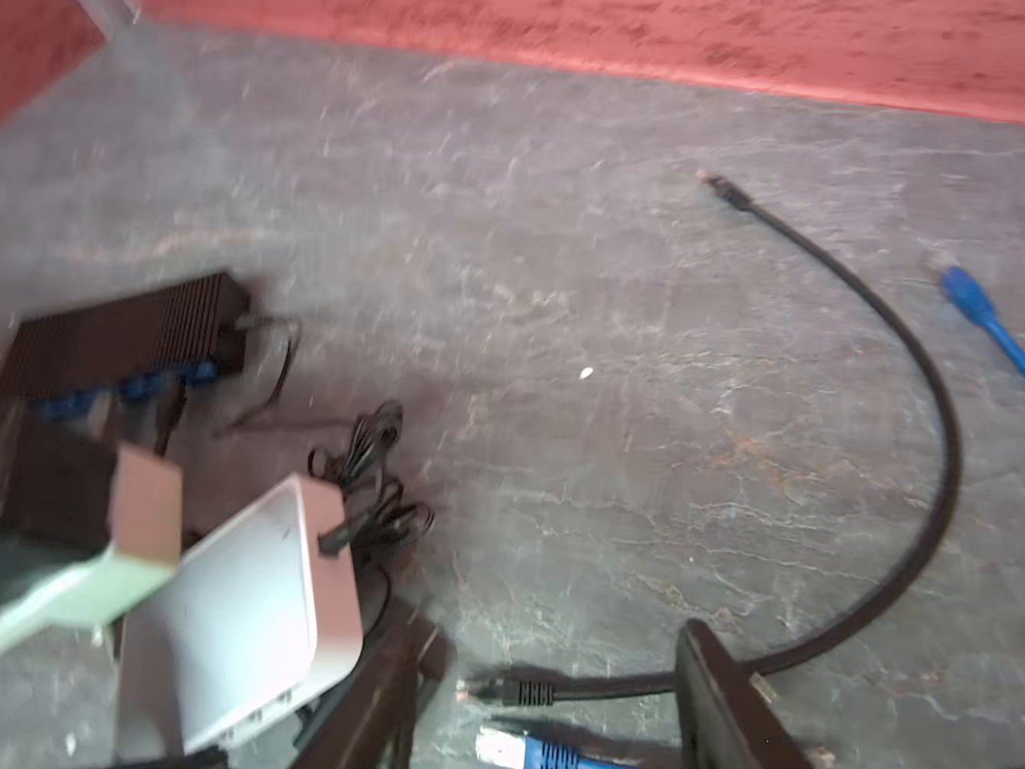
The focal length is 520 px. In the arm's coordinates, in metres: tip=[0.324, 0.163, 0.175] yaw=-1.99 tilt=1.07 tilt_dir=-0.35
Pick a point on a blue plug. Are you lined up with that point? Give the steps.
Blue plug: at (525, 755)
Where the gripper would land if lowered straight down: (578, 703)
Error right in the picture ≈ -0.022 m
Error up in the picture ≈ -0.016 m
Picture right, in the arm's axes = (cos(yaw), sin(yaw)) = (cos(-1.99), sin(-1.99)) = (-0.407, -0.913)
Picture up, in the arm's axes = (-sin(yaw), cos(yaw)) = (0.913, -0.407)
Move = error right × picture right + error up × picture up = -0.022 × (-0.407, -0.913) + (-0.016) × (0.913, -0.407) = (-0.006, 0.027) m
New position = tip + move = (0.324, 0.163) + (-0.006, 0.027) = (0.318, 0.190) m
Distance to move = √((-0.006)² + 0.027²) = 0.028 m
Lined up (within 0.02 m)? 0.028 ≥ 0.02, so no
